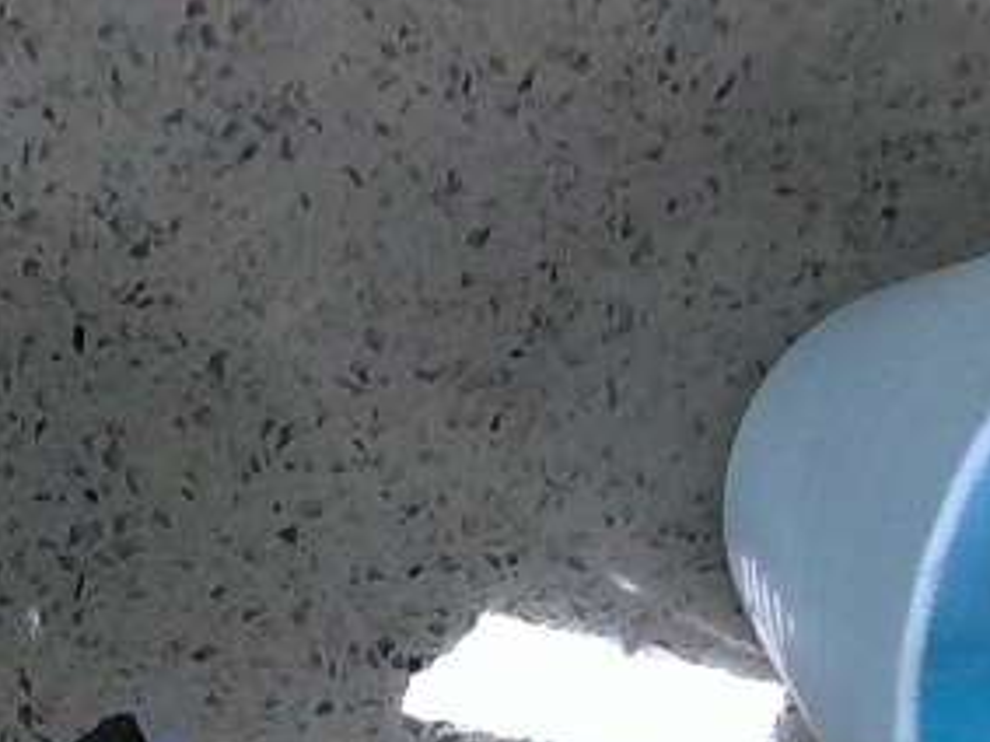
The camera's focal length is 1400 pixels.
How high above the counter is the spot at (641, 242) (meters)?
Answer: About 0.000 m
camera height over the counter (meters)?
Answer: About 0.171 m
